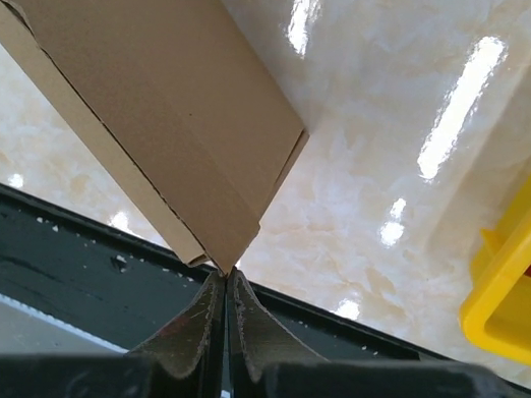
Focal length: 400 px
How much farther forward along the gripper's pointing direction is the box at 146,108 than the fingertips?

about 3.7 centimeters

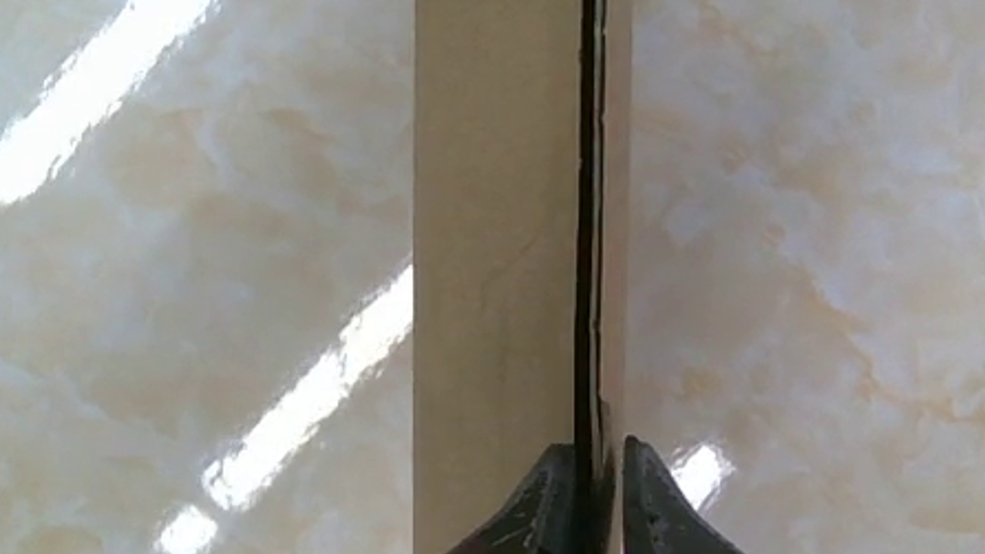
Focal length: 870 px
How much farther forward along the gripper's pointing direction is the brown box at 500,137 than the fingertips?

about 4.2 centimeters

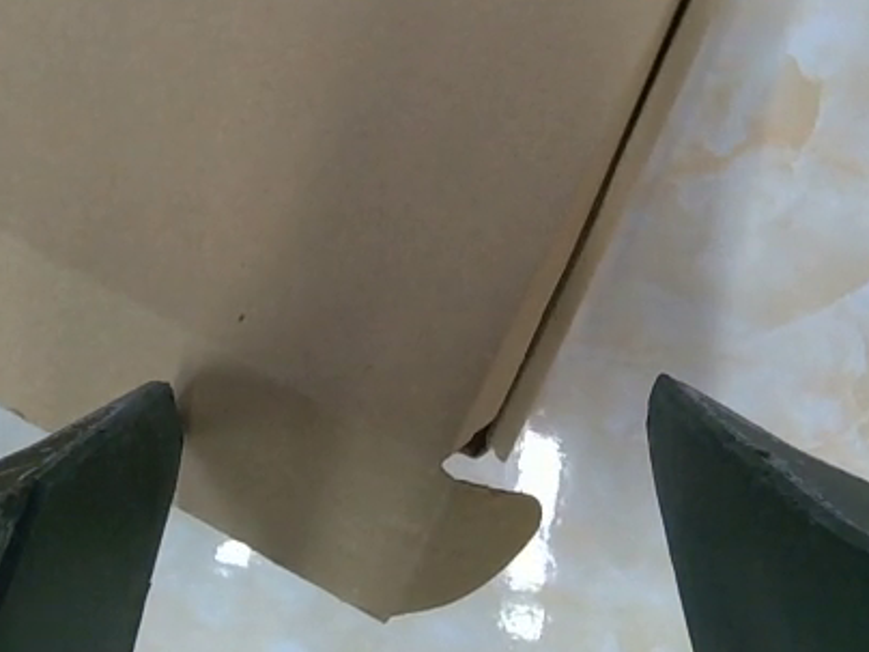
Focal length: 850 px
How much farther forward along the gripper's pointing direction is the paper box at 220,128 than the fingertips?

about 4.8 centimeters

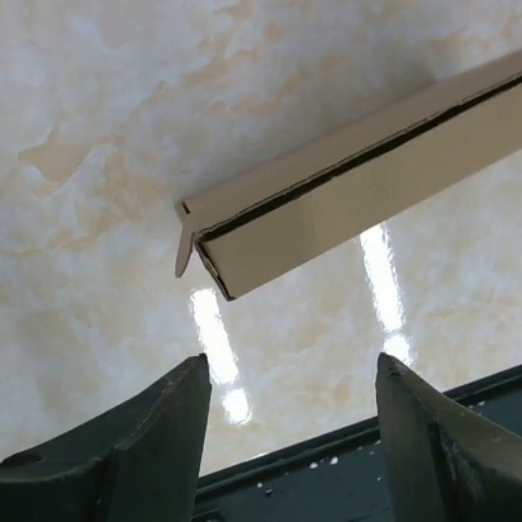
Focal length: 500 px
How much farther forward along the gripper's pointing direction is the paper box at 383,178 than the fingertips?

about 9.9 centimeters

